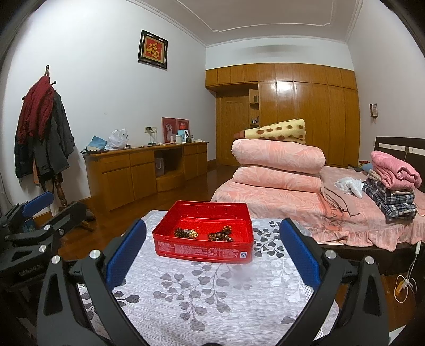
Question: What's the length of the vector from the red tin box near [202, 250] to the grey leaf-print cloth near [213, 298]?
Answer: 4.7 inches.

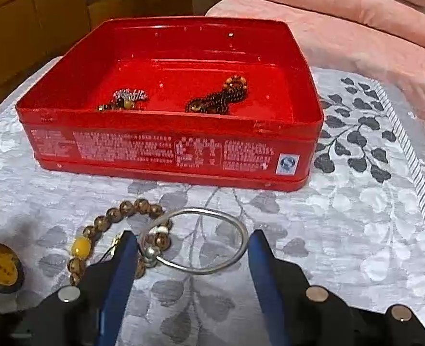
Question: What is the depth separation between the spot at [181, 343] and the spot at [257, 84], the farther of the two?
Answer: 7.8 inches.

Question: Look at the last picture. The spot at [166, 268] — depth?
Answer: 7.4 inches.

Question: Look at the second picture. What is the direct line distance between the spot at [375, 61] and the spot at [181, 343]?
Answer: 27.7 inches.

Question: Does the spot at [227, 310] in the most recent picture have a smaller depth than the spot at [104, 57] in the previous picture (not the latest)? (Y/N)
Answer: Y.

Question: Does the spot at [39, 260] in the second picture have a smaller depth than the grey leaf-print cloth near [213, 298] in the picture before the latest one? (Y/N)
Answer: Y.

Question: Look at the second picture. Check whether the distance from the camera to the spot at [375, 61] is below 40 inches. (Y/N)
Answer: Y.

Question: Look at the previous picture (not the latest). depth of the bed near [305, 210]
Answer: 29.8 inches.

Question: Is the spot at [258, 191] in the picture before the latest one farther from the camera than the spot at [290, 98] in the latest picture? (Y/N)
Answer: Y.

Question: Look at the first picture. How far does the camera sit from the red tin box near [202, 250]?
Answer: 13.7 inches.

